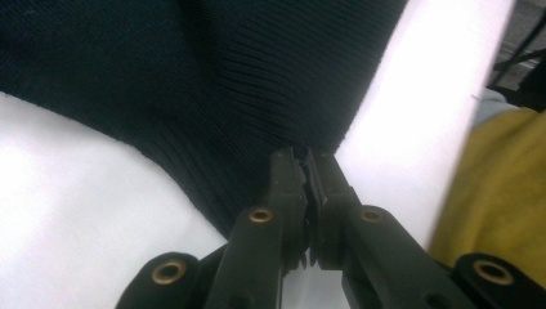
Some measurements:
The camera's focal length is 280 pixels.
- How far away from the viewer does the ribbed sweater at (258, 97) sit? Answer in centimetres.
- I'd estimate 14.0 centimetres.
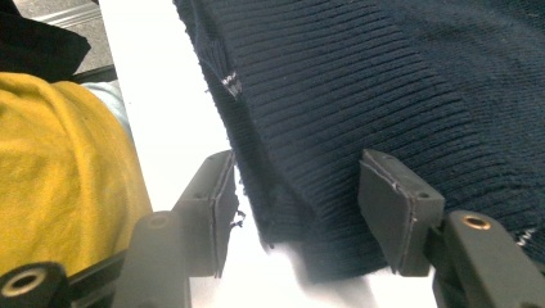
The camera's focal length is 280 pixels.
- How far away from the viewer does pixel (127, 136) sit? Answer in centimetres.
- I'd estimate 25.1 centimetres.
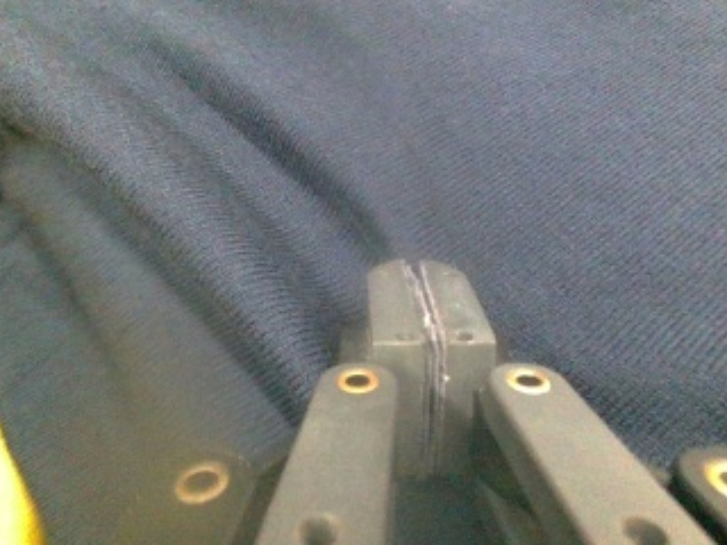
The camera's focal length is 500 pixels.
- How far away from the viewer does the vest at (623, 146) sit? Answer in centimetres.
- I'd estimate 13.8 centimetres.
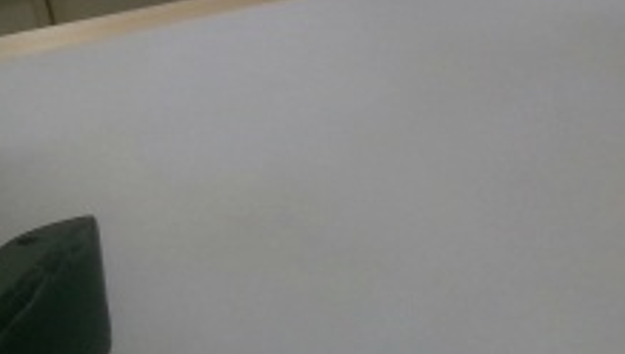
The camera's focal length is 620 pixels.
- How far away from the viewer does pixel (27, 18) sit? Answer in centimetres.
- I'd estimate 145.3 centimetres.
